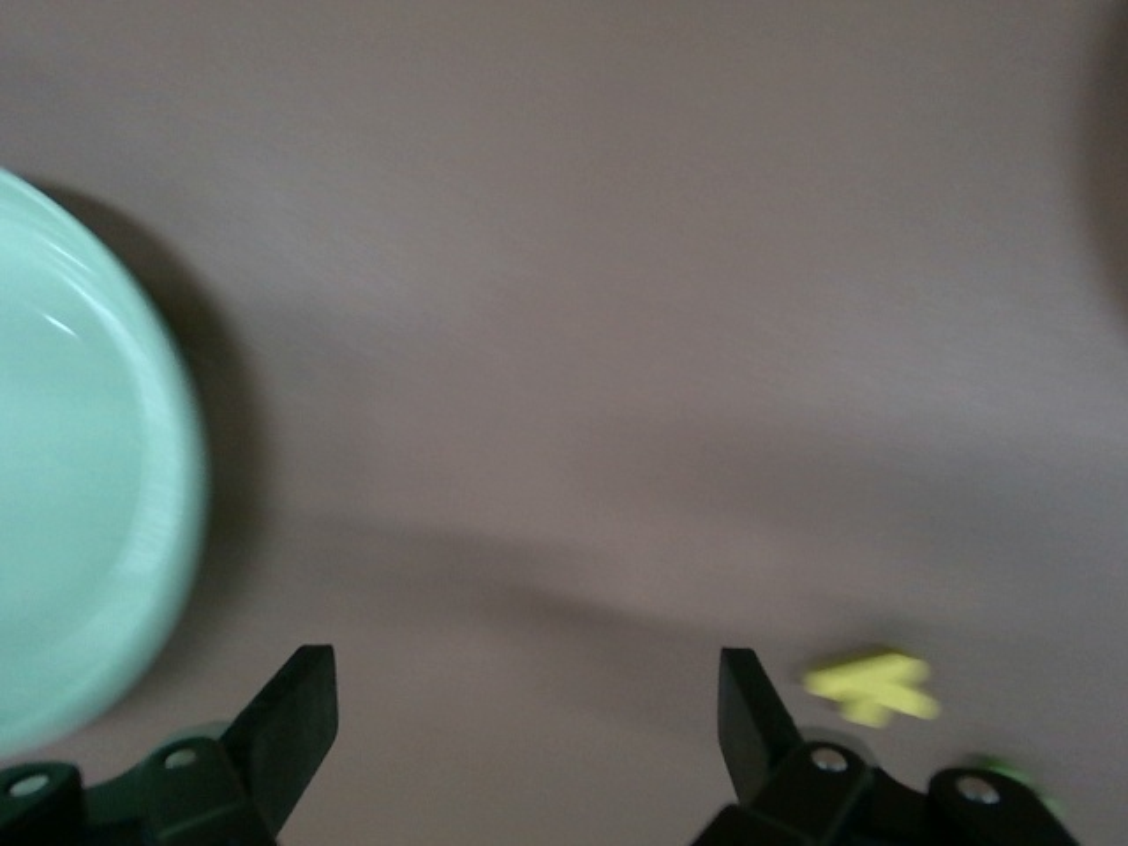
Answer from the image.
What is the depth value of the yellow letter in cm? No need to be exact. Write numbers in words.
Twenty-two centimetres
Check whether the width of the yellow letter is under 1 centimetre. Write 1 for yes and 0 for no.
0
